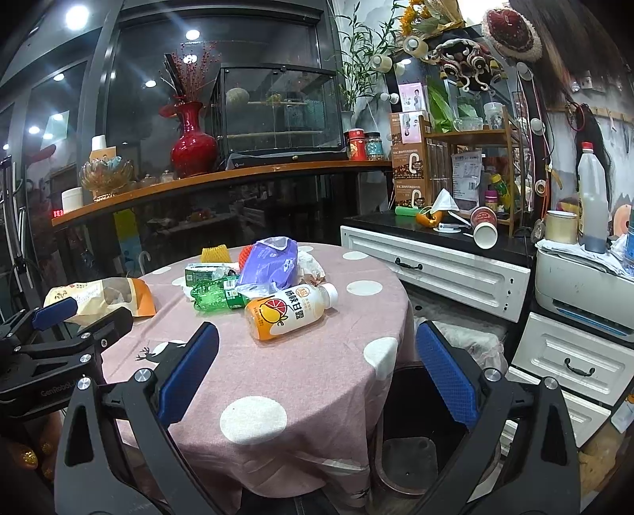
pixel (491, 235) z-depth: 48.4 cm.
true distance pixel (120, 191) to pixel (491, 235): 126.6 cm.
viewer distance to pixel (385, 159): 118.2 cm.
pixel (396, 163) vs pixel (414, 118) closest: Pixel (414, 118).
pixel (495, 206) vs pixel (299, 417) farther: Pixel (495, 206).
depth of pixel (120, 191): 72.5 cm.
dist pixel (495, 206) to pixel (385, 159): 65.5 cm.
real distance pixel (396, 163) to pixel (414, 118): 23.2 cm.
